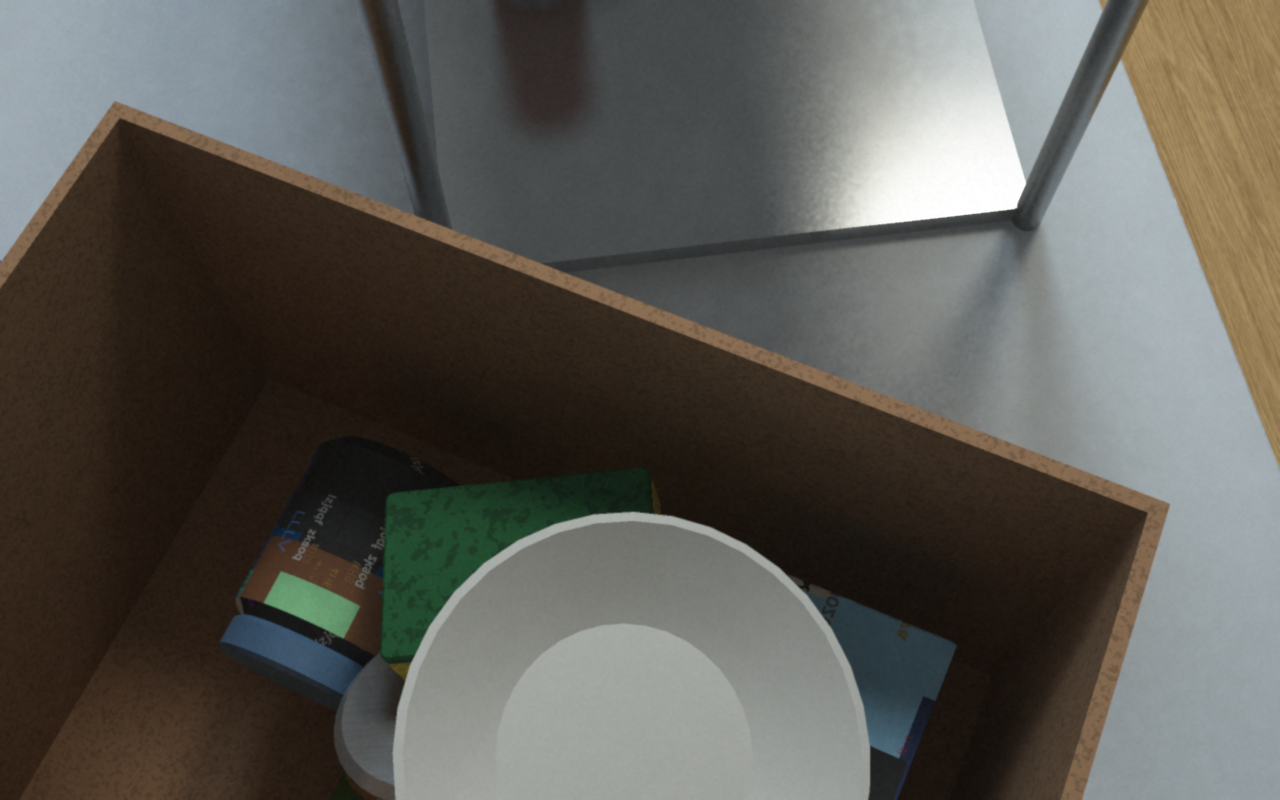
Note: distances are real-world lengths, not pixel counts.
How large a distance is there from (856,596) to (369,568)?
21.1 cm

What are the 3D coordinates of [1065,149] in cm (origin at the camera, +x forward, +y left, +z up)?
(66.4, -19.9, 11.7)

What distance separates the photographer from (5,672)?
56.4 cm

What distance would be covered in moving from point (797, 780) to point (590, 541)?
0.104m

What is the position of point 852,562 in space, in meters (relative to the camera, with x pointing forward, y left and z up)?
(0.583, -0.087, -0.067)

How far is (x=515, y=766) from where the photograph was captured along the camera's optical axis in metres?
0.459

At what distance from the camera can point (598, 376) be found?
20.58 inches

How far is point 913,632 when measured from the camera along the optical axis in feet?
1.693

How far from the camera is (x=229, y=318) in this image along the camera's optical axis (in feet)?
2.076

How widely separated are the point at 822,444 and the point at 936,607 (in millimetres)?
132

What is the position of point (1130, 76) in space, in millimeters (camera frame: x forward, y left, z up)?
(1680, -580, 382)

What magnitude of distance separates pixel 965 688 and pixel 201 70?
0.513m

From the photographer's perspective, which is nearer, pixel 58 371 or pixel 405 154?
pixel 58 371

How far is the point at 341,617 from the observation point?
539mm

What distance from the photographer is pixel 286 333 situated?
626 mm

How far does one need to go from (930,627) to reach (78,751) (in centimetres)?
37.6

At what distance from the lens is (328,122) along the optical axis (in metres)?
0.761

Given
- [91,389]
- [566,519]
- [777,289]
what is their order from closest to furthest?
1. [566,519]
2. [91,389]
3. [777,289]

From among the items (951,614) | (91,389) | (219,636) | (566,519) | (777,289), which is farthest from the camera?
(777,289)

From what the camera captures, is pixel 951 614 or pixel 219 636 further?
pixel 219 636

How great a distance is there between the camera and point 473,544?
51.1cm

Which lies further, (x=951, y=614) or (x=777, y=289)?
(x=777, y=289)

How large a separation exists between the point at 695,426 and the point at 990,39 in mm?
372
